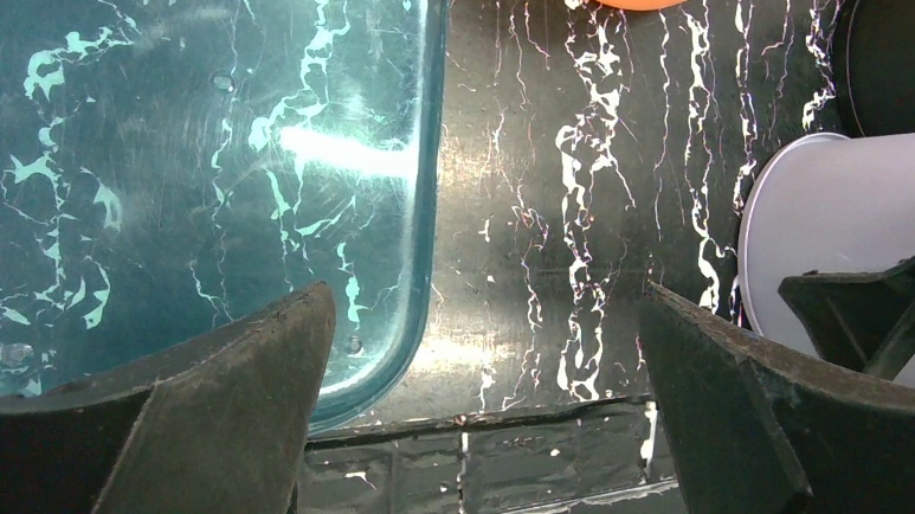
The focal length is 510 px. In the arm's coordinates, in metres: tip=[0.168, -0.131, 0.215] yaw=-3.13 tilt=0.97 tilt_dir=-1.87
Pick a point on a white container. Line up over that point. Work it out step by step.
White container: at (855, 200)
Spot straight below the gripper: (359, 268)
Offset right in the image ≈ 0.348 m
Offset up in the image ≈ 0.050 m
Image right, in the arm's axes = (cos(yaw), sin(yaw)) = (cos(-3.13), sin(-3.13)) = (-1.000, -0.012)
Image up, in the arm's axes = (-sin(yaw), cos(yaw)) = (0.012, -1.000)
Move = offset right * image right + offset up * image up = 0.348 * (-1.000, -0.012) + 0.050 * (0.012, -1.000) = (-0.347, -0.054) m
New position = tip + move = (0.168, -0.131) + (-0.347, -0.054) = (-0.179, -0.185) m
Length of the move = sqrt((-0.347)^2 + (-0.054)^2) = 0.351 m
Lined up before the move (within 0.02 m)? 0.351 >= 0.02, so no
